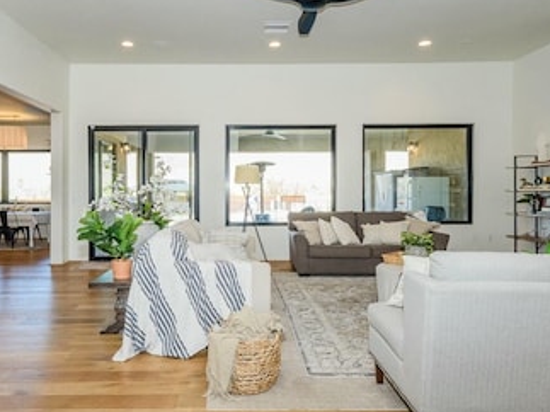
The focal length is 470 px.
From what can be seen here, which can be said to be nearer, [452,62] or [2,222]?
[452,62]

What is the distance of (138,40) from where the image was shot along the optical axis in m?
5.79

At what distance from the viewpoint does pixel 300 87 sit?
7400mm

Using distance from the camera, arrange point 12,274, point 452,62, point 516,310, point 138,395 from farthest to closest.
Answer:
point 452,62, point 12,274, point 138,395, point 516,310

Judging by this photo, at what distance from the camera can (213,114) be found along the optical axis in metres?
7.22

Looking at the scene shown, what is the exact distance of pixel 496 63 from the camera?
7.68 m

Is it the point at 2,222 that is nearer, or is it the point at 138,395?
the point at 138,395

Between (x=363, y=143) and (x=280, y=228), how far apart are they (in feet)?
6.13

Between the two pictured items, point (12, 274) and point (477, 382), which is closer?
point (477, 382)

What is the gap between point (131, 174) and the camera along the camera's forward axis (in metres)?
7.19

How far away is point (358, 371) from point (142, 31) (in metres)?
4.50

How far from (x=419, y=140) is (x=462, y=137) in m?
0.65

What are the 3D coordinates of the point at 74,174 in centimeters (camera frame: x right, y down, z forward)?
(-316, -50, 695)

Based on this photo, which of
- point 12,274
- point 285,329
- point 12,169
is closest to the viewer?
point 285,329

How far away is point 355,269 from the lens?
20.4 ft

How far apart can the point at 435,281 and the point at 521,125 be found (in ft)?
20.7

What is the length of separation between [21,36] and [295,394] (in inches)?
195

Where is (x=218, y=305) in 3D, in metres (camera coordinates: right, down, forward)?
(-0.41, 0.70, 3.31)

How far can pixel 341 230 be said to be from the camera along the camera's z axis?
253 inches

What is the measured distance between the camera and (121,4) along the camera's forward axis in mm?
4586

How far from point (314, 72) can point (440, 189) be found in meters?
2.71

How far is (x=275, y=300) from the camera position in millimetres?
4910

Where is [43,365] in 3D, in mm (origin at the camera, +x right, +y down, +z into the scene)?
(-1549, 1057, 2985)
